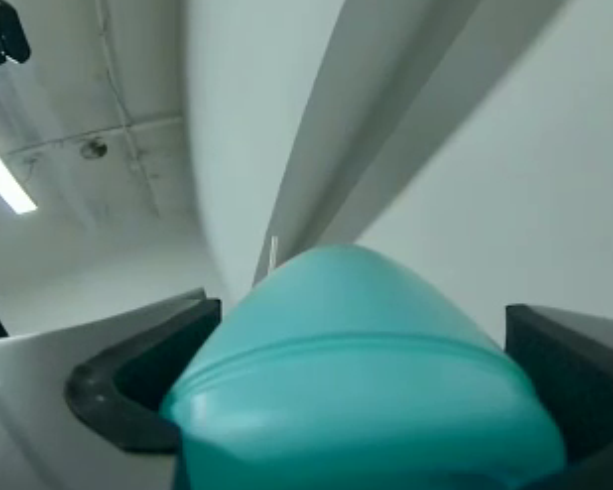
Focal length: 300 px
Input: the depth at point x=342, y=135? Tell me briefly.
Output: 55.7 cm from the camera.
Input: From where this photo was taken, how far away is point x=90, y=38? Tell me briefly.
Output: Roughly 151.8 cm.
Input: Are the camera and point x=88, y=163 separated by more than 480 cm?
Output: no
Input: Let me check the distance from point x=189, y=112 to point x=90, y=38. Tell me briefly.
Output: About 90.0 cm, straight-line.
Input: Estimate the distance from the camera to point x=245, y=141. Tell me briefly.
Output: Around 78.3 cm.
Input: Estimate the distance from the camera to point x=189, y=112. Tell me briefly.
Output: About 176.0 cm.
